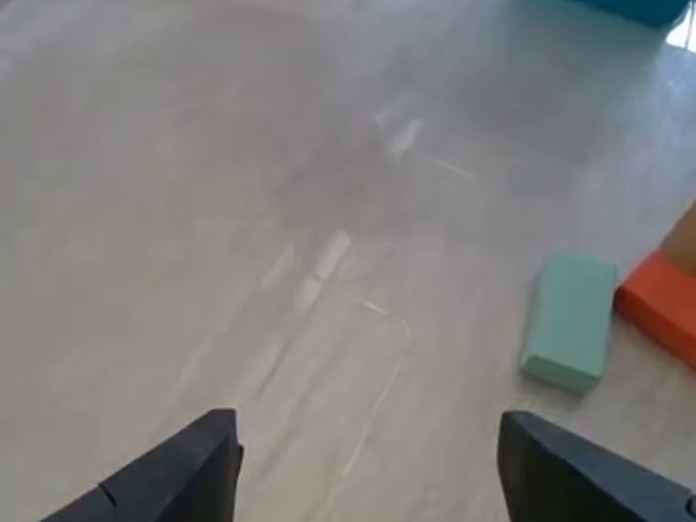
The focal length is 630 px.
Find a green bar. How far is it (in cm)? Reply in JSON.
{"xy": [567, 323], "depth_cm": 25.5}
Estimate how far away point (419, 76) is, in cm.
35.9
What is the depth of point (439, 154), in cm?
32.7
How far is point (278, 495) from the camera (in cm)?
22.8
